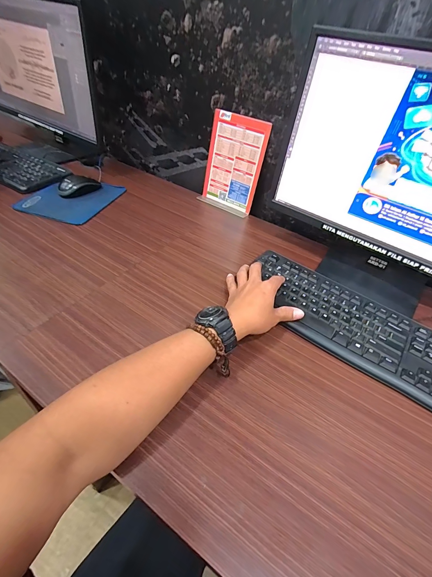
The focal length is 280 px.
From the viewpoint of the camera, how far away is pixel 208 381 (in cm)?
37.3

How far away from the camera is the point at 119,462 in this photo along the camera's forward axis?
0.927 feet

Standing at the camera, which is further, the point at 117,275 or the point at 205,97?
the point at 205,97

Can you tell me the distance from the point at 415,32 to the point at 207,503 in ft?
2.31

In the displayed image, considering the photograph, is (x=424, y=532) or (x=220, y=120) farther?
(x=220, y=120)

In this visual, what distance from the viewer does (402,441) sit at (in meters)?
0.34

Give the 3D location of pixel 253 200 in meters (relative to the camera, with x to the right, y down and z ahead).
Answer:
(0.099, -0.230, 0.727)

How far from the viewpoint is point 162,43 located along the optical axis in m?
0.66

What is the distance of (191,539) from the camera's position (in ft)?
0.85

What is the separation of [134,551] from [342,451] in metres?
0.35

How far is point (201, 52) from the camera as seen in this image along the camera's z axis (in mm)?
619

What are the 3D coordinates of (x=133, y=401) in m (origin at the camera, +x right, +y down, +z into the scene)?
(-0.084, 0.114, 0.280)

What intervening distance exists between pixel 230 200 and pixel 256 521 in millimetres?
665

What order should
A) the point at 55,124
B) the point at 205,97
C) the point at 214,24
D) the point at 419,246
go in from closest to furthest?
the point at 419,246
the point at 214,24
the point at 205,97
the point at 55,124

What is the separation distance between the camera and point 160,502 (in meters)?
0.27

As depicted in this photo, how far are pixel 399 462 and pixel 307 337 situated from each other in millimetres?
185

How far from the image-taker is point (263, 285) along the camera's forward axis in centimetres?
42.2

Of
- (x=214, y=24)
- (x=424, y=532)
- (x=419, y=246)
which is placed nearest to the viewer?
(x=424, y=532)

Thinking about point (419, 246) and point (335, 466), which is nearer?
point (335, 466)

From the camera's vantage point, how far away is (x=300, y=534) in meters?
0.27

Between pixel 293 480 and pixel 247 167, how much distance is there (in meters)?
0.63

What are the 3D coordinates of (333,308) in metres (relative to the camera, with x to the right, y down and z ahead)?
(0.201, 0.035, 0.473)

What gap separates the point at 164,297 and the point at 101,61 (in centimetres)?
74.6
